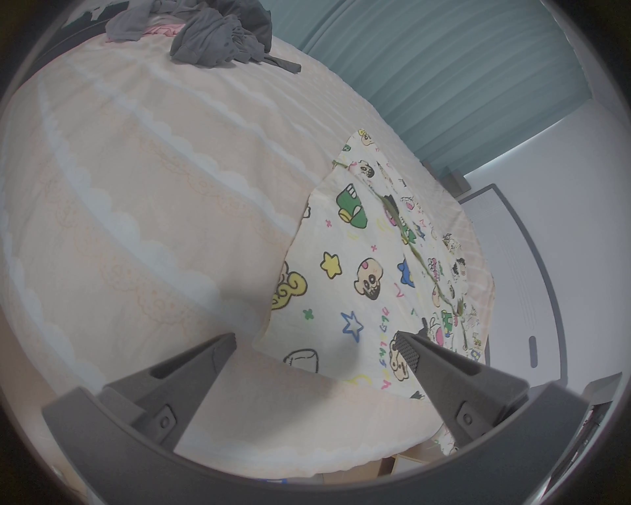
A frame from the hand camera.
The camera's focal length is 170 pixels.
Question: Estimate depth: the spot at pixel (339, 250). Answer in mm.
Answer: 147 mm

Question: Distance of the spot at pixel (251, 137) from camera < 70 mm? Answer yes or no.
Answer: no

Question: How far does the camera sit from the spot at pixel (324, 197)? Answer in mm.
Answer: 166 mm

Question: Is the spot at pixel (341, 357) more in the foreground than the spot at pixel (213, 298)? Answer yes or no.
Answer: no

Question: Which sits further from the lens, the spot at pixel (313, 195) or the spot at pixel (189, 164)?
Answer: the spot at pixel (313, 195)

